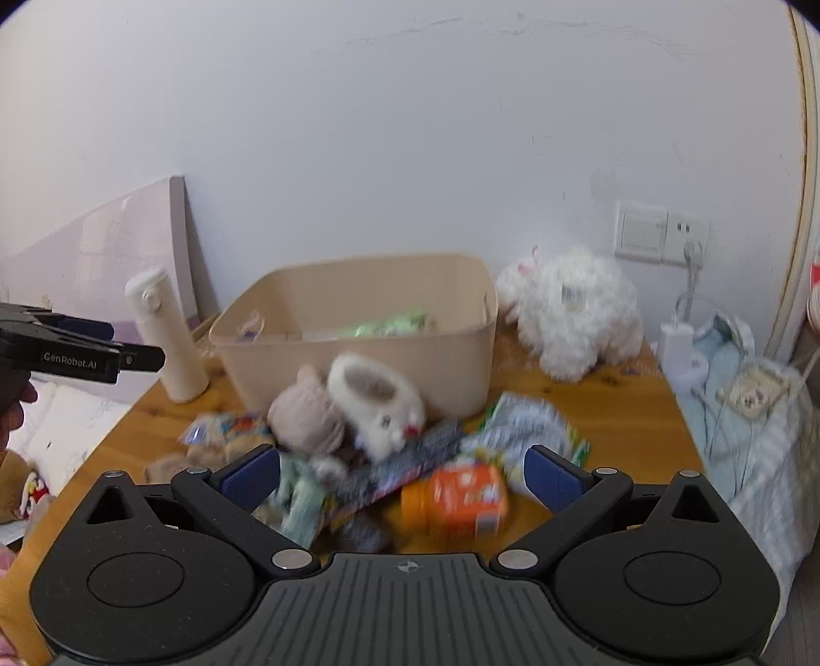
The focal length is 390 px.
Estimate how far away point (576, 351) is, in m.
0.40
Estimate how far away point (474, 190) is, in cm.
53.8
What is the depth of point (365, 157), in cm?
55.0
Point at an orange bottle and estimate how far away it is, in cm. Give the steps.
Position in the image: (462, 502)
Edge pixels: (401, 509), (507, 496)
Size in pixels = √((507 - 401)² + (509 - 496)²) = 107 px
Physical size ≈ 8.5 cm
Depth = focal length × physical size / size in pixels = 390 × 8.5 / 107 = 31.0 cm
